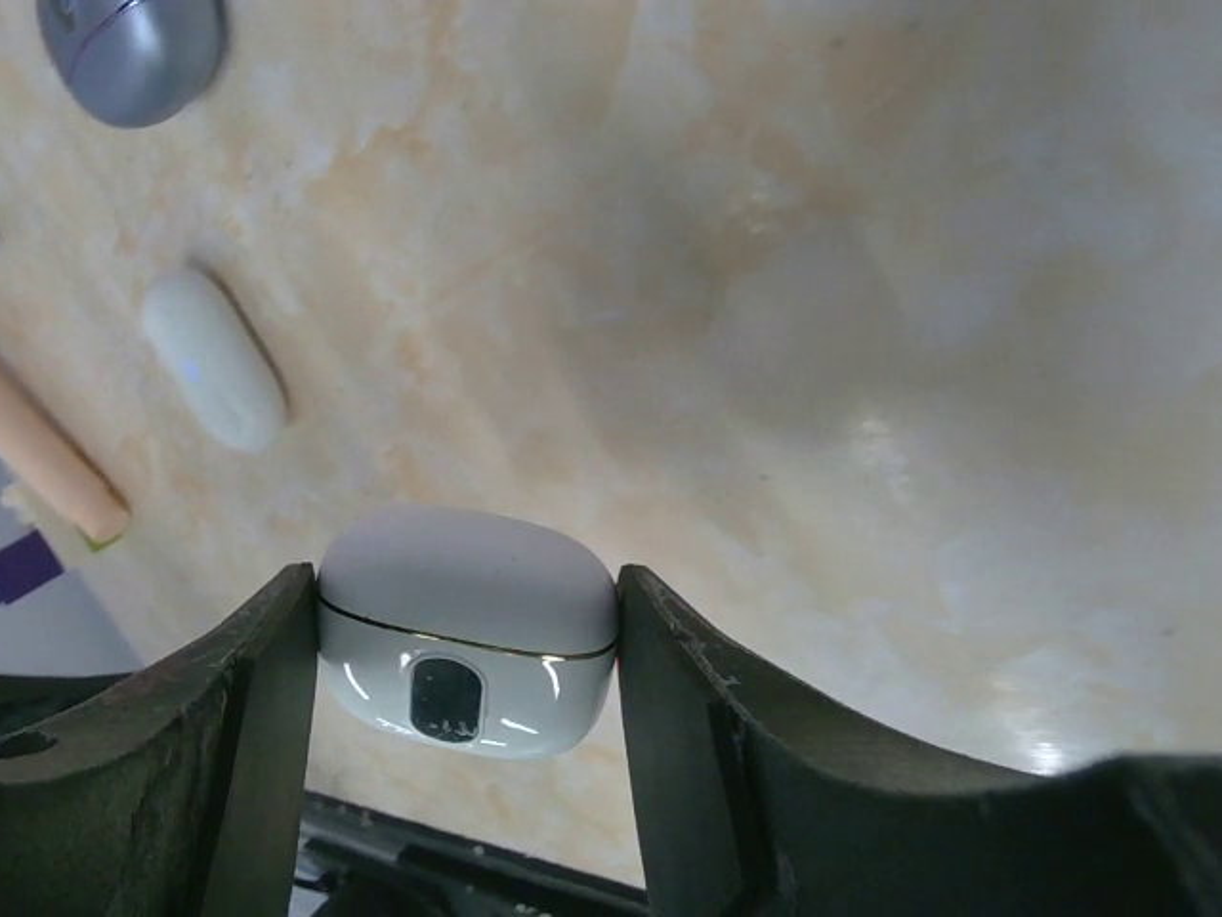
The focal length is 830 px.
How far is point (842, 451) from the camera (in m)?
0.156
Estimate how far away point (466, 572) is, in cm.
13.6
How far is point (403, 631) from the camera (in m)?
0.133
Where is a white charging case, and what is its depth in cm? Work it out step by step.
Position in the image: (470, 612)
Opposite edges: (441, 745), (487, 514)
Size in pixels = sqrt((487 - 441)**2 + (745 - 514)**2) = 236 px
True size ~ 4.0 cm
Depth = focal length * true size / size in pixels = 830 * 4.0 / 236 = 14.1 cm
